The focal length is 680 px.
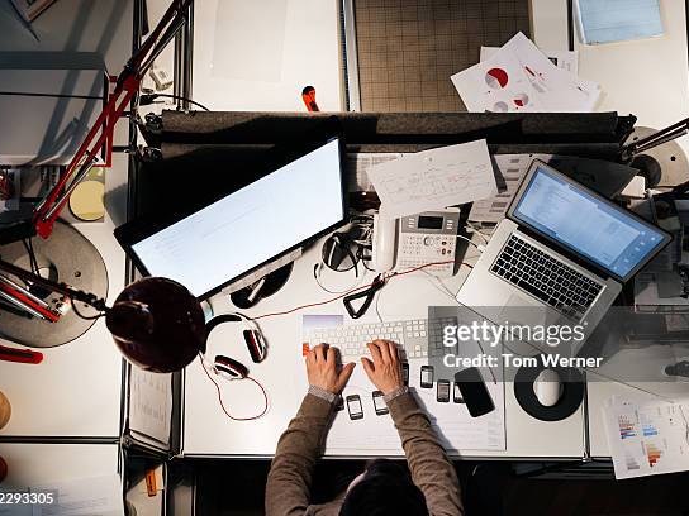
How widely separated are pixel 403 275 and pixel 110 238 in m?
0.69

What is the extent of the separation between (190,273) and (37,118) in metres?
0.41

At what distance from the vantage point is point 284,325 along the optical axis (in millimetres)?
1650

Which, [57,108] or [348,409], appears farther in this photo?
[348,409]

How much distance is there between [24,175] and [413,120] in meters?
0.78

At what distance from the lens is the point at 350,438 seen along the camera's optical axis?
1582mm

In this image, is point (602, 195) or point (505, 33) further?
point (505, 33)

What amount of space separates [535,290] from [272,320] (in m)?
0.63

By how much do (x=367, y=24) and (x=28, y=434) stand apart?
1.20 meters

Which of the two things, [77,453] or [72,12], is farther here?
[72,12]

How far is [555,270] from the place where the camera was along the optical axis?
5.09 ft

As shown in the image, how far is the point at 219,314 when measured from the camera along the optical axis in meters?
1.66

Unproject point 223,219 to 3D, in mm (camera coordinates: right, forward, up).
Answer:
(-231, 1309, 74)

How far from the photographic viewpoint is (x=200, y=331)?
102cm

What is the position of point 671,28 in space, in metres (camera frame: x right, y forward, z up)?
(0.84, 1.74, 0.59)

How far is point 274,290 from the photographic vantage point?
5.44 feet

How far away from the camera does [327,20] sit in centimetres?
174

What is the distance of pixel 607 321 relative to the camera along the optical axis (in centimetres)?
162

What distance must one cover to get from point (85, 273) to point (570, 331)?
1079 millimetres

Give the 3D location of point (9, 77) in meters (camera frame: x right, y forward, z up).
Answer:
(-0.65, 1.34, 0.35)

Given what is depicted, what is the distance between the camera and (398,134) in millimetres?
1382
